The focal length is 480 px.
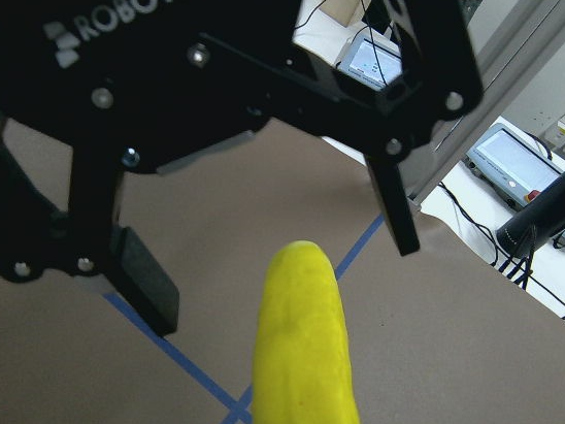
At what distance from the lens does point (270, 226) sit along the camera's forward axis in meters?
0.566

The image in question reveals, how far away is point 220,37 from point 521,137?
4.111 ft

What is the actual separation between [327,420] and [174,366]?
0.306 meters

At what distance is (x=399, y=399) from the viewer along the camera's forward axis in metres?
0.481

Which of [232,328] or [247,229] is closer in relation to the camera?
[232,328]

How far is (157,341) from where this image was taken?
0.429 metres

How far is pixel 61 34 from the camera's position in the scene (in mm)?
105

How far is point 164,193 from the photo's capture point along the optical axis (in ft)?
1.769

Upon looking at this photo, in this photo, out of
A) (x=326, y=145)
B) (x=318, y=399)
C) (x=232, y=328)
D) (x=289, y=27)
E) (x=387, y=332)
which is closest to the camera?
(x=289, y=27)

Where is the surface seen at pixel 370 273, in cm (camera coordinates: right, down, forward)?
(10.6, 7.5, 57.6)

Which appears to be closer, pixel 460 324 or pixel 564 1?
pixel 564 1

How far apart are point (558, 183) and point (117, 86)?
0.850 meters

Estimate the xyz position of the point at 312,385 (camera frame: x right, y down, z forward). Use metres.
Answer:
(0.010, 0.057, 0.155)

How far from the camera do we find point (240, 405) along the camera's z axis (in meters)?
0.419

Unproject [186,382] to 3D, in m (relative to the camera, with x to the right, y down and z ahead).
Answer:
(-0.085, 0.150, 0.415)

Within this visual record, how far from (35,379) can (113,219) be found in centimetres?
30.7

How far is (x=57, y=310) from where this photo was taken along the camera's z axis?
414 mm

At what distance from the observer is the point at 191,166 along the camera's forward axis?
0.581 meters

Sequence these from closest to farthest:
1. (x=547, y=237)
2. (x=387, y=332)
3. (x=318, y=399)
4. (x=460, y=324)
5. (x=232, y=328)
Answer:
1. (x=318, y=399)
2. (x=232, y=328)
3. (x=387, y=332)
4. (x=460, y=324)
5. (x=547, y=237)

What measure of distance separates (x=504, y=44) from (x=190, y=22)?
19.10 inches

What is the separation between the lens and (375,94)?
133mm

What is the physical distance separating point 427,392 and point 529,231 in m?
0.458

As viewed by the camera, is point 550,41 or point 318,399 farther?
point 550,41
